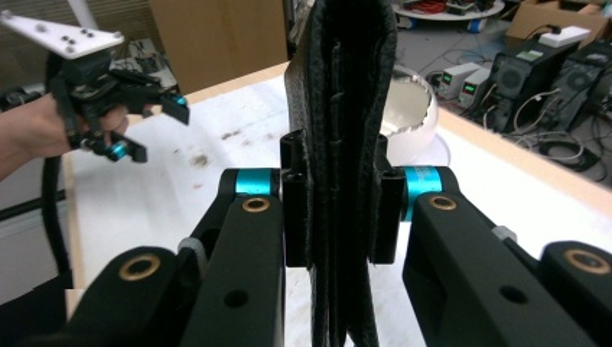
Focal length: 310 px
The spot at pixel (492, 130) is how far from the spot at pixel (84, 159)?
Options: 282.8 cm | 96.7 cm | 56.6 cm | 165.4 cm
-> 165.4 cm
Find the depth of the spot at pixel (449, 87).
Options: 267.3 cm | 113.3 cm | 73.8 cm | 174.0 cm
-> 174.0 cm
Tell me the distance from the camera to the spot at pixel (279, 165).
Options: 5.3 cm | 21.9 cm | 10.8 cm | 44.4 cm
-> 44.4 cm
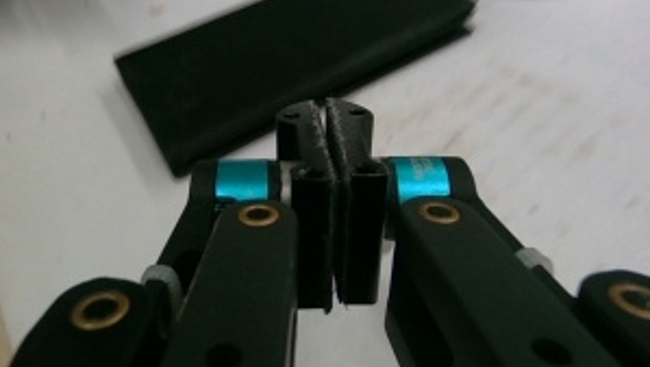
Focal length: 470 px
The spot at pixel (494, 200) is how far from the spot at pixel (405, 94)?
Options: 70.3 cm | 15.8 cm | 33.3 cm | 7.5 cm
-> 7.5 cm
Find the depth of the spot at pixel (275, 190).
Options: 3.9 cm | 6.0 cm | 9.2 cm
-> 9.2 cm
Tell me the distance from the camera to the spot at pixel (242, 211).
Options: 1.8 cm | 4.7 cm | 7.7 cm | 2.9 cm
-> 7.7 cm
